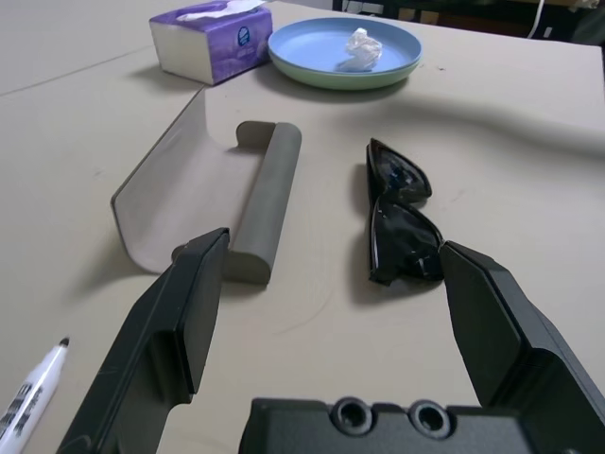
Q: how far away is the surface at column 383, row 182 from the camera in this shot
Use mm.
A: By my estimate, the surface at column 383, row 182 is 275 millimeters from the camera.
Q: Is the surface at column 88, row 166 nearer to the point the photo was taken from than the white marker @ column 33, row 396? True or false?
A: false
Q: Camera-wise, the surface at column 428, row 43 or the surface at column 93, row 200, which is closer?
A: Of the surface at column 93, row 200 and the surface at column 428, row 43, the one nearer the lens is the surface at column 93, row 200.
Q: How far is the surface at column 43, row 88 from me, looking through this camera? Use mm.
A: The distance from the camera to the surface at column 43, row 88 comes out to 419 millimeters.
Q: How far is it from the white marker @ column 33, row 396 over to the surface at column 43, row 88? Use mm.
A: Straight-line distance, the white marker @ column 33, row 396 to the surface at column 43, row 88: 387 millimeters.
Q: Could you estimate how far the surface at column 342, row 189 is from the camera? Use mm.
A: Measured from the camera, the surface at column 342, row 189 is 295 millimeters away.
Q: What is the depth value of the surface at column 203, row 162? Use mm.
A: Seen from the camera, the surface at column 203, row 162 lies at a depth of 314 millimeters.
